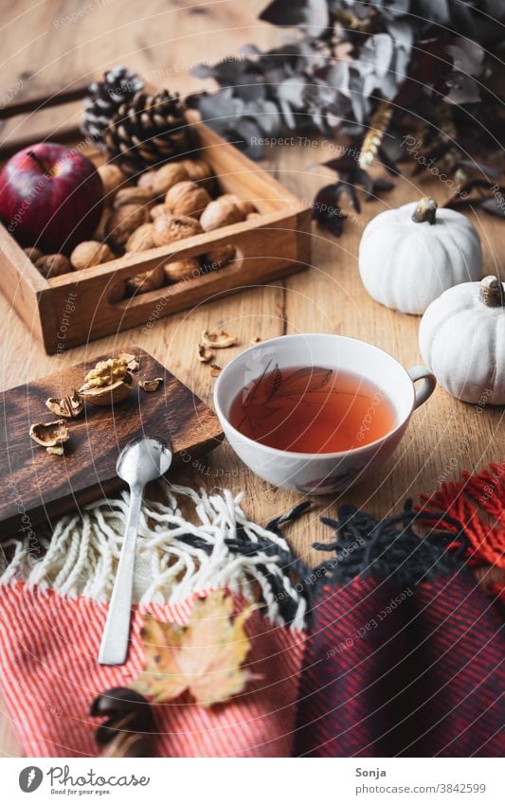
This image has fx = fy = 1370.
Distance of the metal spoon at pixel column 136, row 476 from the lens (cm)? 74 cm
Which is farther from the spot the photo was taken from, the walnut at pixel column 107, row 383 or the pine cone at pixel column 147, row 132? the pine cone
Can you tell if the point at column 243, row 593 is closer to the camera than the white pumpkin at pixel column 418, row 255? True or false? true
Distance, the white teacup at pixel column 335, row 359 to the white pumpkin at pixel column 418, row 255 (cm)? 13 cm
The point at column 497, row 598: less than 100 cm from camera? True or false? true
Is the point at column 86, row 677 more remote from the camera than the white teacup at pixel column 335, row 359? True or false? false
